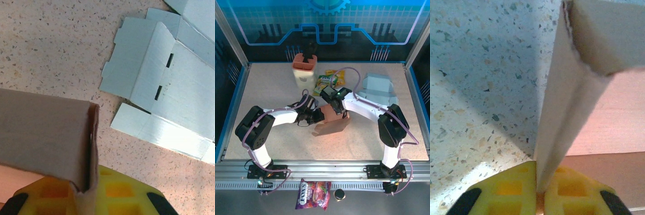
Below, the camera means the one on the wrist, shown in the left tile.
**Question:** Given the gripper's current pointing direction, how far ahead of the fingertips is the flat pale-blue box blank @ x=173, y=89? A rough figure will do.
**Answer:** 0.15 meters

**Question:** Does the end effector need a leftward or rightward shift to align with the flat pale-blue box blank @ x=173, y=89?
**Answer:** right

